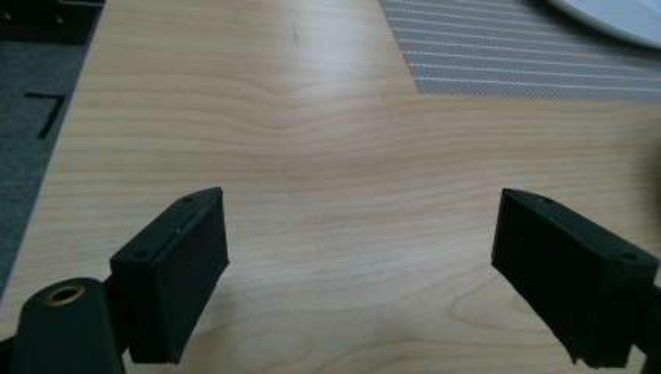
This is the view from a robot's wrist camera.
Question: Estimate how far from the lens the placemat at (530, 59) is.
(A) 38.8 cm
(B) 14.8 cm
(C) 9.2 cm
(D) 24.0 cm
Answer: D

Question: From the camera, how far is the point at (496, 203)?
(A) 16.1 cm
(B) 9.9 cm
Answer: A

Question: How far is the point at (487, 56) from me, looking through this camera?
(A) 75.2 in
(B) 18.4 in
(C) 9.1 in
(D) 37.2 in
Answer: C

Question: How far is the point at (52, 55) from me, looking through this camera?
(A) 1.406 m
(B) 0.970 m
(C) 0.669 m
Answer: B

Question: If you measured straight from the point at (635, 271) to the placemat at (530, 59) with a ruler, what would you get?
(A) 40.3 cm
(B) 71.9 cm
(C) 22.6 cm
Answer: C

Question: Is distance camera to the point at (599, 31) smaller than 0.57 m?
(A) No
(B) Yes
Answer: B

